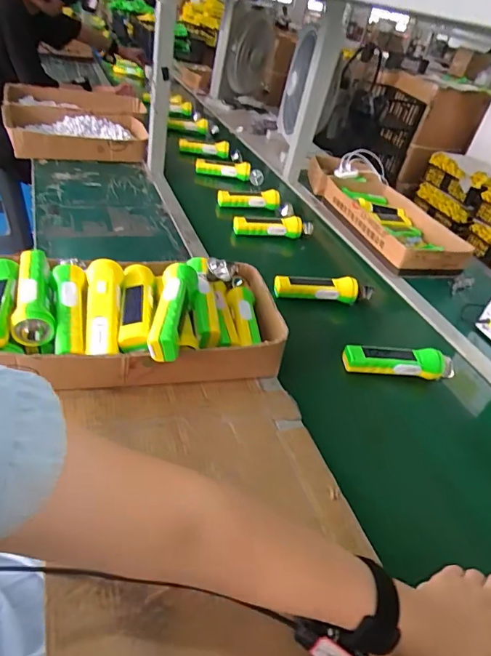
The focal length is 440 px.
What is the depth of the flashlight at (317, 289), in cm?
88.7
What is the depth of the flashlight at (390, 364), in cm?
75.0
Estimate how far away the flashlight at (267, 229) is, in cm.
106.5
